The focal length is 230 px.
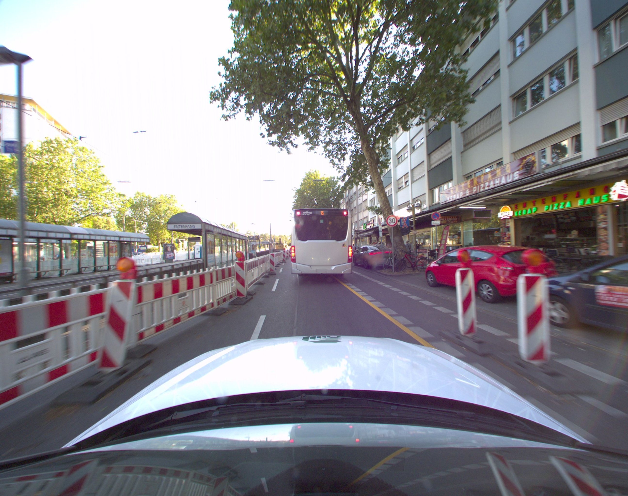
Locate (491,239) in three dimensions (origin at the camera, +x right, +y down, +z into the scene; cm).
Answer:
(1105, -44, 1500)

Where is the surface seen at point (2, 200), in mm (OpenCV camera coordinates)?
(-48538, -7046, 36119)

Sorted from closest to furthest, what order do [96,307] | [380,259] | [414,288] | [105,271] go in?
1. [96,307]
2. [414,288]
3. [380,259]
4. [105,271]

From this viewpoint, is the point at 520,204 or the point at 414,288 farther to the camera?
the point at 520,204

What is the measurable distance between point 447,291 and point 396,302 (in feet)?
7.86

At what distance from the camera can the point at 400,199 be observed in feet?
83.1

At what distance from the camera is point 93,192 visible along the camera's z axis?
34735mm

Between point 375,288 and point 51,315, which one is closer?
point 51,315

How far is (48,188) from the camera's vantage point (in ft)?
110

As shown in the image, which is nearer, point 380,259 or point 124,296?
point 124,296

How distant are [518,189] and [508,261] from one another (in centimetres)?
521

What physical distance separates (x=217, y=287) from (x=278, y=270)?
1005 centimetres

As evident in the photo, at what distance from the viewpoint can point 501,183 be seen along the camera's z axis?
32.9ft

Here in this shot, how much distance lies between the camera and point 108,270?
18435 mm

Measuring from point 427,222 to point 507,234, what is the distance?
744 cm

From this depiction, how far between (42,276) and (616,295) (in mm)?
22442

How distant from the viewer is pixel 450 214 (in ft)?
52.9

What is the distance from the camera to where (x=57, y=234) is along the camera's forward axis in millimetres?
12743

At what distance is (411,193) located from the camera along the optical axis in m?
22.5

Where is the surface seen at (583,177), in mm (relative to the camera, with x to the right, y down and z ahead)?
(9111, -2338, 8065)

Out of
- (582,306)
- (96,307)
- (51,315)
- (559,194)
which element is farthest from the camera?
(559,194)

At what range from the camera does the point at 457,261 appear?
760cm

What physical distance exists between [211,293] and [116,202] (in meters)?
49.3
